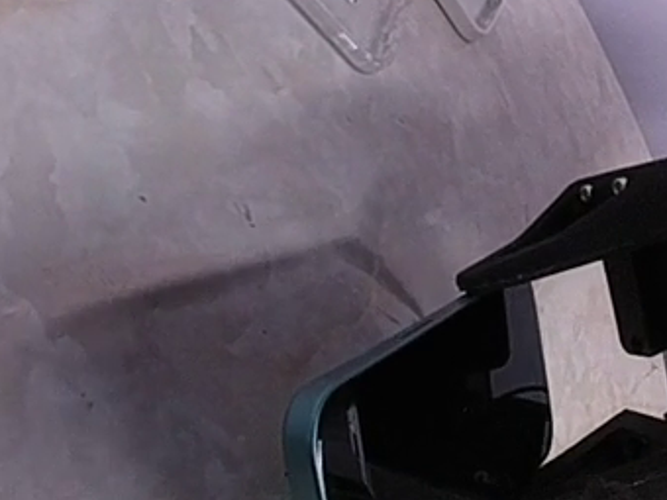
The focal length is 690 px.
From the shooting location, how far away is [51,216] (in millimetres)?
158

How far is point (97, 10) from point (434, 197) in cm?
16.1

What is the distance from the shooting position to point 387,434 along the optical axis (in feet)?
0.471

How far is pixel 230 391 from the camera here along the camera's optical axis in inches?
7.18

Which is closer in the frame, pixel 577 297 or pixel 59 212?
pixel 59 212

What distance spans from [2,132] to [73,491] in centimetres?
8.6

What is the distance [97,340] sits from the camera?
6.20 inches

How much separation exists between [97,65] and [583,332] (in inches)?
11.65

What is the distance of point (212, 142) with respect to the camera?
20.5cm

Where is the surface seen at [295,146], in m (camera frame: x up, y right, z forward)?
(0.035, -0.013, 0.233)

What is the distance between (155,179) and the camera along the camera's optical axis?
185 millimetres

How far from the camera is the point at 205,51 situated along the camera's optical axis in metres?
0.214

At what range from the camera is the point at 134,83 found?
18.8 centimetres

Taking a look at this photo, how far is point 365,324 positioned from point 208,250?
0.216 ft

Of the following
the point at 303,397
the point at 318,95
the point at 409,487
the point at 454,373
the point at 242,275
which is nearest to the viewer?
the point at 303,397

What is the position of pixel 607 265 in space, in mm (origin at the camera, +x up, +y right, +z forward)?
(-7, 105, 254)

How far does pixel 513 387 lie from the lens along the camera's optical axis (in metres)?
0.214

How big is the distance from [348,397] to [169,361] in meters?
0.058

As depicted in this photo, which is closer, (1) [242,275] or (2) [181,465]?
(2) [181,465]

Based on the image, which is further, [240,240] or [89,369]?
[240,240]

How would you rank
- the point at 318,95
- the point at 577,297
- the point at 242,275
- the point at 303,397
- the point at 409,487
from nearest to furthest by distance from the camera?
the point at 303,397, the point at 409,487, the point at 242,275, the point at 318,95, the point at 577,297

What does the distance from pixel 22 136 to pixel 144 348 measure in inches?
2.39

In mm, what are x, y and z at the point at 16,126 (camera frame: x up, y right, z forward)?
(30, -78, 156)
